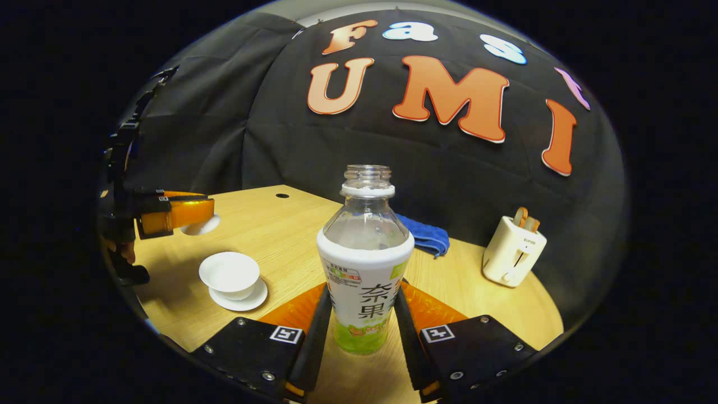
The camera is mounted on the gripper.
Between the spot at pixel (508, 163) and the spot at pixel (410, 218), which is at greater depth?

The spot at pixel (410, 218)

Depth of the spot at pixel (441, 247) from the viewer, in inches?

17.4 inches

what depth is the spot at pixel (368, 331) at
[inches]

3.9 inches

How far does the camera sit from the spot at pixel (245, 216), in inches?

17.7 inches

What's the straight distance from the spot at pixel (410, 218) over to the spot at pixel (508, 163), in inches?

15.6 inches

Q: distance between the spot at pixel (245, 216) and the spot at pixel (286, 236), in inches?

6.7 inches

